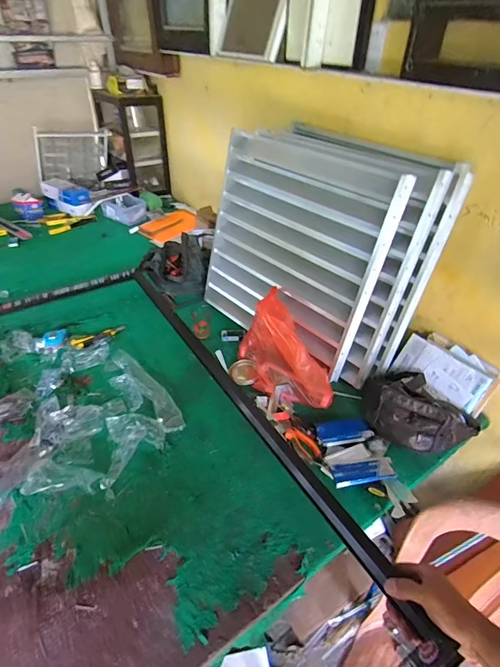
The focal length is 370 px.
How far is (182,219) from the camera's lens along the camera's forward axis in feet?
6.835

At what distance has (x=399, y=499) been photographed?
2.736 feet

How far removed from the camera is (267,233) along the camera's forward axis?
47.03 inches

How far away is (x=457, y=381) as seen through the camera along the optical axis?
1030 millimetres

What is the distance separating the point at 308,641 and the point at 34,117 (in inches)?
107.62

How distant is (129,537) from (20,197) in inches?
74.23

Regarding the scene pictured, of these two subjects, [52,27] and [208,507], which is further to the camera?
[52,27]

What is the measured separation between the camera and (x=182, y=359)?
1191 millimetres

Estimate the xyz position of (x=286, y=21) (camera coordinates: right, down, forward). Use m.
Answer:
(0.108, -0.918, 1.084)

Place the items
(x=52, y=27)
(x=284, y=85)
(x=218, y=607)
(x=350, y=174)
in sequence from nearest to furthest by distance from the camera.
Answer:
(x=218, y=607)
(x=350, y=174)
(x=284, y=85)
(x=52, y=27)

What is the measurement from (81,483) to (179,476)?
0.217 metres

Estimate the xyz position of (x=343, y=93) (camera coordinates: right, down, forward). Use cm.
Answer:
(27.2, -69.9, 107.3)

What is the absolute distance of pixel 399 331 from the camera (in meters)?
1.040

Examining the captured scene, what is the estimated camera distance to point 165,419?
1.001 metres

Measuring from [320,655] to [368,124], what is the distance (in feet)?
5.290

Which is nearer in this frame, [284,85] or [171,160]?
[284,85]

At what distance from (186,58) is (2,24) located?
93.4cm

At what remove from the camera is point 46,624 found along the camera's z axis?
0.649 m

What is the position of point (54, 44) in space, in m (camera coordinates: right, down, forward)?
(-1.032, -1.523, 1.942)

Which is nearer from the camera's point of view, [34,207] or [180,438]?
[180,438]

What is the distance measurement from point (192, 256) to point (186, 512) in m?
0.932

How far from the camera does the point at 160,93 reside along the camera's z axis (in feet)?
6.486

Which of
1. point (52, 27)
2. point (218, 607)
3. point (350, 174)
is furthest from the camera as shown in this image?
point (52, 27)
